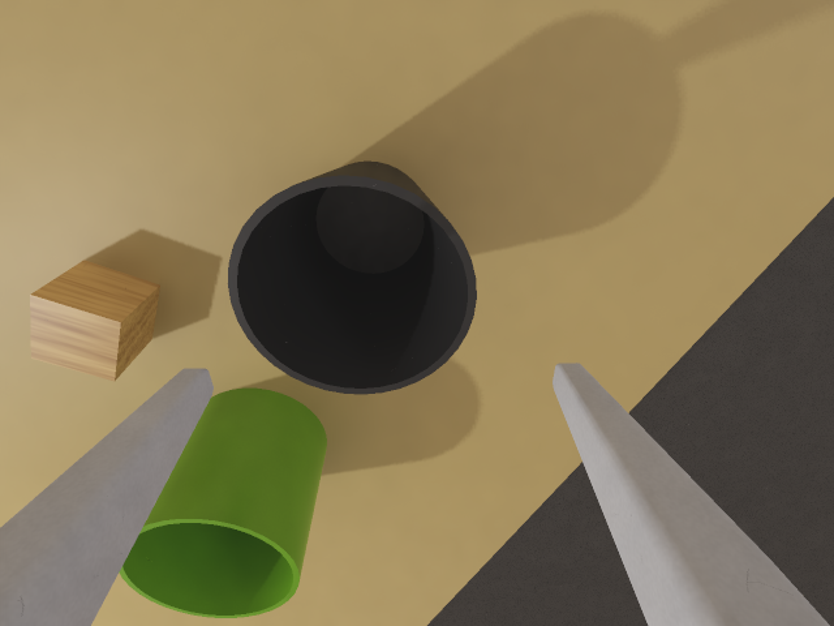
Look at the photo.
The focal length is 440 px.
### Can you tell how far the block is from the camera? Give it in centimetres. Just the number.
20.1

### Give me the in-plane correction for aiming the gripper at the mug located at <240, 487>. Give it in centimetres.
7.6 left, then 11.0 down

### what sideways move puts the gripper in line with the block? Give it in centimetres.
13.8 left

